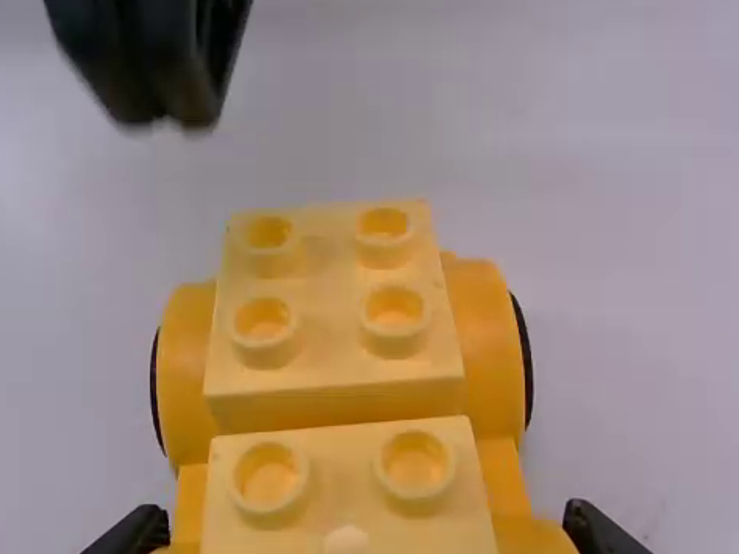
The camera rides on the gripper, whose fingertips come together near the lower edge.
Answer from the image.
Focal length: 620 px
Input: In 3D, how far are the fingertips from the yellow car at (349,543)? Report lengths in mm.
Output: Looks like 33mm.
